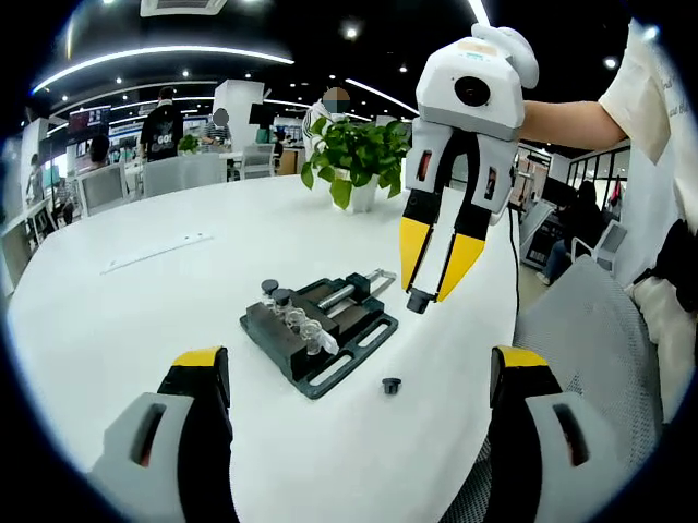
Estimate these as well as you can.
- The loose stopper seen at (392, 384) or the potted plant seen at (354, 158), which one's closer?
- The loose stopper
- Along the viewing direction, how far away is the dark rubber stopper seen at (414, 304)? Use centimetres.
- About 14.3 cm
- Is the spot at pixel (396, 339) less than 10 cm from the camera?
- No
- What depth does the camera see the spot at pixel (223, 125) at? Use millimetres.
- About 3105 mm
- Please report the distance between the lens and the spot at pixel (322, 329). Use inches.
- About 7.9 in
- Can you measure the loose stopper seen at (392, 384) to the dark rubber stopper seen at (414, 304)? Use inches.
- About 4.0 in
